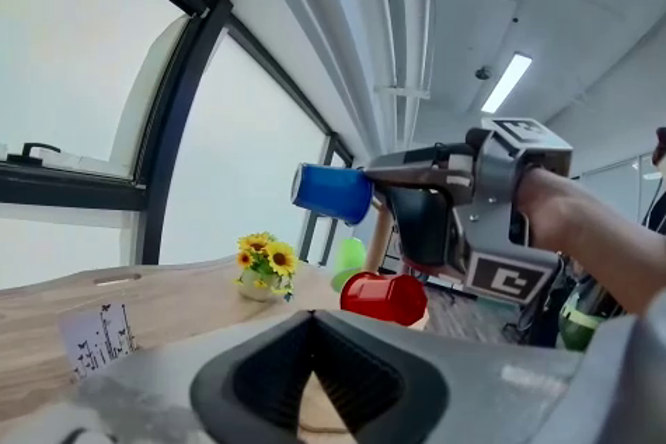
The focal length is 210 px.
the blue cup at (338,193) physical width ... 5 cm.
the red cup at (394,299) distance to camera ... 18 cm.
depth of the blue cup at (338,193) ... 22 cm.
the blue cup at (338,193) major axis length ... 8 cm.
